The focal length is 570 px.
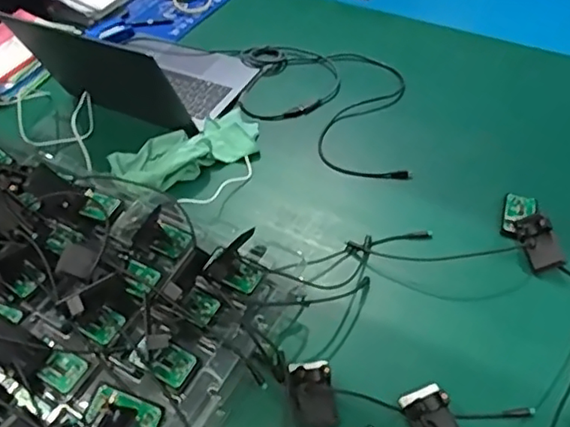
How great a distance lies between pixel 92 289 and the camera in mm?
660

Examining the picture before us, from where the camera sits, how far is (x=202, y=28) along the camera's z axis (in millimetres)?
1287

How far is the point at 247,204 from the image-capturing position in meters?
0.904

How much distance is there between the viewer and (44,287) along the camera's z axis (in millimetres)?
752

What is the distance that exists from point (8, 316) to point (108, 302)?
0.442 ft

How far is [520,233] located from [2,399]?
0.690 metres

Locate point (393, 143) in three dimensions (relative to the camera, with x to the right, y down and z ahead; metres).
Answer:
(0.191, -0.122, 1.005)

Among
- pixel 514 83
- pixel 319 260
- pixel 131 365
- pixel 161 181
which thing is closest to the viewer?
pixel 131 365

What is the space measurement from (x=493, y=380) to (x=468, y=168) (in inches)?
15.10

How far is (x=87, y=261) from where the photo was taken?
702 millimetres

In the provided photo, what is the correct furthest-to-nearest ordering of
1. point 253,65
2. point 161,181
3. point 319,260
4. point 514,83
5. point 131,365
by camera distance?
point 253,65, point 514,83, point 161,181, point 319,260, point 131,365

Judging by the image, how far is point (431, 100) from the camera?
1058 millimetres

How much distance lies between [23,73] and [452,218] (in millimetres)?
862

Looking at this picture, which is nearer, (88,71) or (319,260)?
(319,260)

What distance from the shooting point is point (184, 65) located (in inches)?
45.21

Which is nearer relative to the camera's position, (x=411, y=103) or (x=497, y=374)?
(x=497, y=374)

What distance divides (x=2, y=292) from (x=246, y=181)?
39.6 centimetres

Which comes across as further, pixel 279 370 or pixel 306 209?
pixel 306 209

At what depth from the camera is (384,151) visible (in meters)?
0.990

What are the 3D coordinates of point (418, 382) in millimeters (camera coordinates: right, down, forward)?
(163, 206, 697)

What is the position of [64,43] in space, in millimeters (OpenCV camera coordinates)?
(-387, -300, 1004)

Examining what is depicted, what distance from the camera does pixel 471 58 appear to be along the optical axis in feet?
3.640

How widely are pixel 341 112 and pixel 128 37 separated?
0.544m
